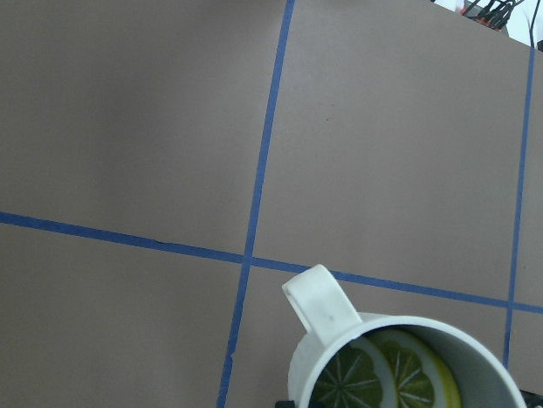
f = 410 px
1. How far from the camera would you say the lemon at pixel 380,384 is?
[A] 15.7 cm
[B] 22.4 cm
B
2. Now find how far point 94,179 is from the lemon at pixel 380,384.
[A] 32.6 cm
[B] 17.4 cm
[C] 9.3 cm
A
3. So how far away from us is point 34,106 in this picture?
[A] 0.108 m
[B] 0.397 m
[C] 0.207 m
B
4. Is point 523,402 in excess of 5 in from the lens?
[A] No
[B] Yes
B
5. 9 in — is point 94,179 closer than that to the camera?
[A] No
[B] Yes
A
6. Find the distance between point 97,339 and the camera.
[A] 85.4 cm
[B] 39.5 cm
B
